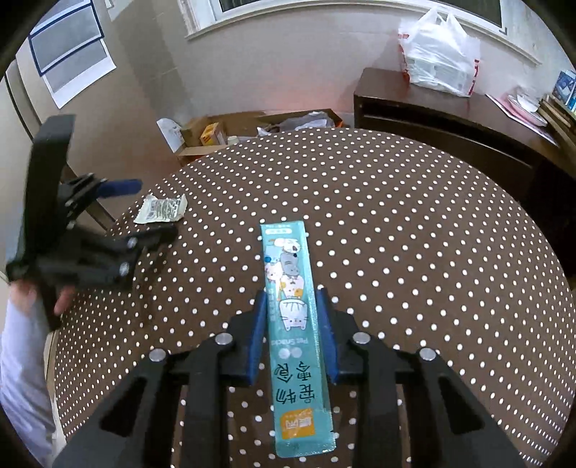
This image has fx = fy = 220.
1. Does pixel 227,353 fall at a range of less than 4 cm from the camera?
Nope
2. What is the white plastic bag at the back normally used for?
Carrying shopping or other items
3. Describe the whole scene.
A table with a dark brown, white polka-dot covering fills most of the view, with a slim teal packet lying on it between the black gripper fingers. On the left, a person's hand holds another black gripper-like device near a small pale object. Behind the table are a box of items and a dark wooden surface with a white plastic bag on it.
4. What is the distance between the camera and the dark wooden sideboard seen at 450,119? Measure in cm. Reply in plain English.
The camera sees the dark wooden sideboard seen at 450,119 at a depth of 37.6 cm.
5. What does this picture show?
A black gripper reaches over a polka-dot-covered table toward a slim teal packet with cartoon animals on it, while a second gripper-like device is held at the left.
